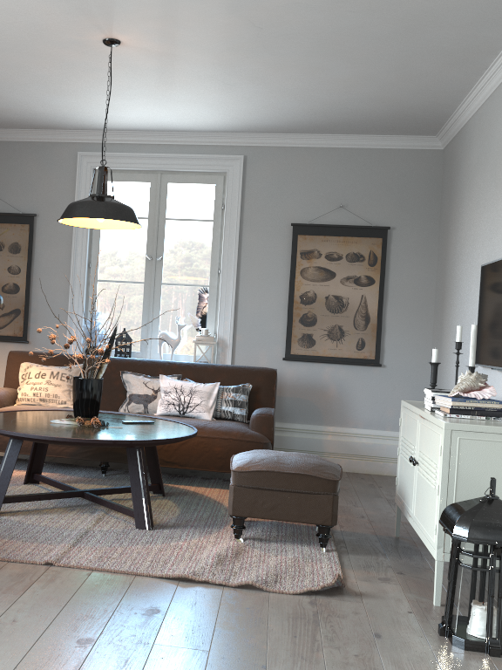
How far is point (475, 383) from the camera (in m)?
3.458
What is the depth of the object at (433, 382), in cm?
396.9
